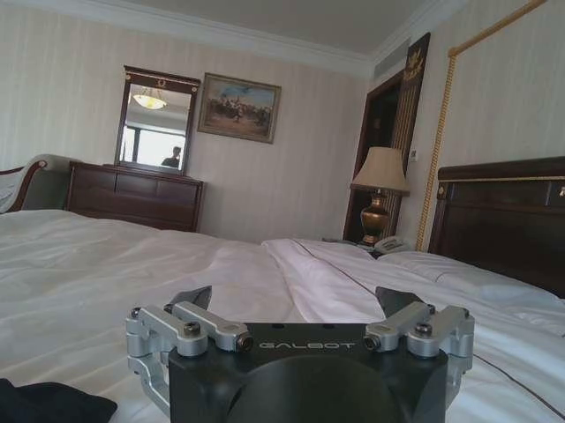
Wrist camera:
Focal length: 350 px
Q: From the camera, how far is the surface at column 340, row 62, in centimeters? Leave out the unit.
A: 375.3
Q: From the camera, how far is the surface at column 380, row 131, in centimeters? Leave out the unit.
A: 371.5
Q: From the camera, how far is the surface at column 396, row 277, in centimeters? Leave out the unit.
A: 94.6
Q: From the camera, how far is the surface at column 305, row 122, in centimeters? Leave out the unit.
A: 376.0
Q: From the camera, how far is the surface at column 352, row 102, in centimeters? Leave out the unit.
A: 381.0
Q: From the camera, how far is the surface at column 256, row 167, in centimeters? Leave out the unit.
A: 372.9
